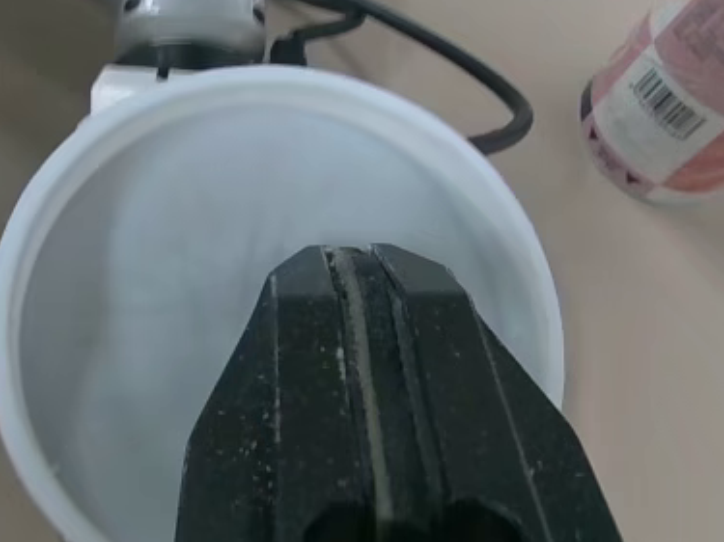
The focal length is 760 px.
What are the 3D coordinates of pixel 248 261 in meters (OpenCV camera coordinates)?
(-0.016, -0.001, 0.107)

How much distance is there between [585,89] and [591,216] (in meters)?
0.058

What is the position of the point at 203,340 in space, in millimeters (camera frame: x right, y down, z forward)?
(-22, 10, 105)

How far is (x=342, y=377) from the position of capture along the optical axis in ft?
0.217

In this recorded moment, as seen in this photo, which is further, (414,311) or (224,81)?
(224,81)

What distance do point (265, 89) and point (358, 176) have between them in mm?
18

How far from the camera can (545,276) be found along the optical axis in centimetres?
10.8

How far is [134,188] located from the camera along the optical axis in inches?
3.90

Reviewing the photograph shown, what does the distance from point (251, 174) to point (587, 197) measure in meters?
0.225

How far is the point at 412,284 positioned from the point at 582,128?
0.259 meters

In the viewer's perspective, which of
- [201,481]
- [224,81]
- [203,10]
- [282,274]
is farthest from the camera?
[203,10]

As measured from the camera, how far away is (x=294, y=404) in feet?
0.207

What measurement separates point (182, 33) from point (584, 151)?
0.594 feet

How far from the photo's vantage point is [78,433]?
0.096 meters

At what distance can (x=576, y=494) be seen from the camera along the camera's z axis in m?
0.062

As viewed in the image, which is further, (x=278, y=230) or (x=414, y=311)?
(x=278, y=230)

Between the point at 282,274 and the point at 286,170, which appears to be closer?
the point at 282,274

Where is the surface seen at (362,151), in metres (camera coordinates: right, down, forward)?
(0.000, -0.017, 0.108)

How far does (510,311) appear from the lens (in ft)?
0.352

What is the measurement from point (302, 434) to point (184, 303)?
48 millimetres

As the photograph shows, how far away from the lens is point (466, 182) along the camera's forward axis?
0.108 meters

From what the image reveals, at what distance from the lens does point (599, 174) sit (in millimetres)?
311

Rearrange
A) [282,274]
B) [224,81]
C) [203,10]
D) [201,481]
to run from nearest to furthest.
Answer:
[201,481] → [282,274] → [224,81] → [203,10]
